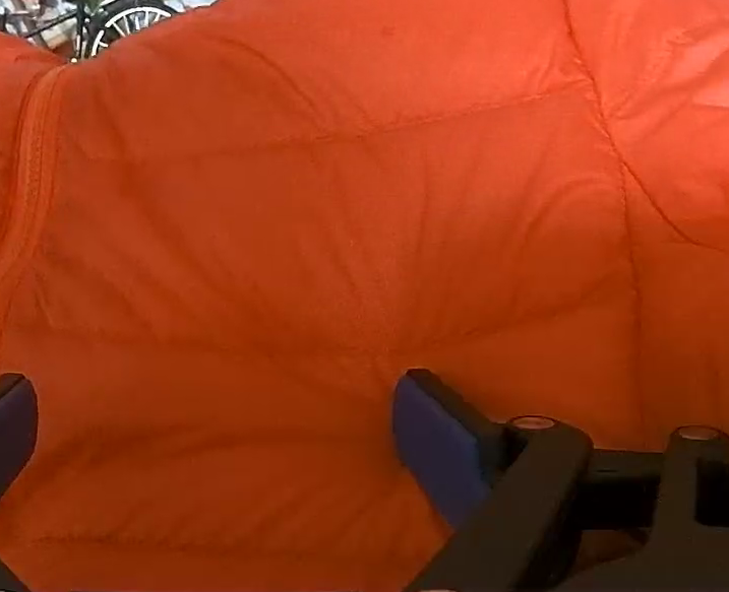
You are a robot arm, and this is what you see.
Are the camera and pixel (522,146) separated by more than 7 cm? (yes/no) yes
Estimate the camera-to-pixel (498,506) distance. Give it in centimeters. 8.0 cm
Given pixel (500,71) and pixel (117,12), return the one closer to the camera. pixel (500,71)
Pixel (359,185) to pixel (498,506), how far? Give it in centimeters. 11.0 cm
